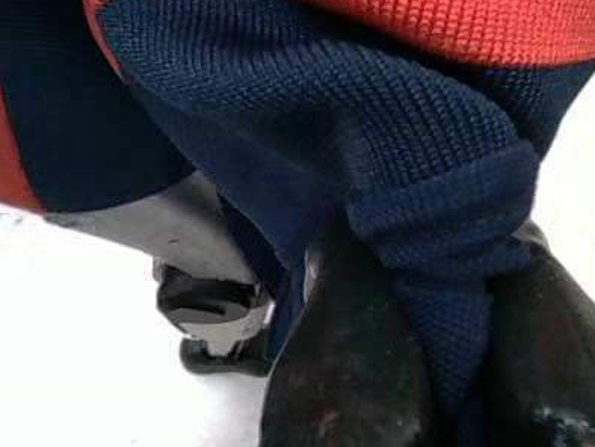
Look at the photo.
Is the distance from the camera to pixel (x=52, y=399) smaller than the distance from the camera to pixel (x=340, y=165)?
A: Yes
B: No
B: No
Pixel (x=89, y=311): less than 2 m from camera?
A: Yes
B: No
A: Yes
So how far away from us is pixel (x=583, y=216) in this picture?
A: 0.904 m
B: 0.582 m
A: 0.904 m
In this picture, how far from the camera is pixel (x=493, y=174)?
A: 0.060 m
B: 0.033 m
A: 0.060 m
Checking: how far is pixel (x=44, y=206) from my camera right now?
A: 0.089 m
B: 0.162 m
B: 0.162 m
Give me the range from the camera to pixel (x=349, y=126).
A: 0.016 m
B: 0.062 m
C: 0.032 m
B: 0.062 m
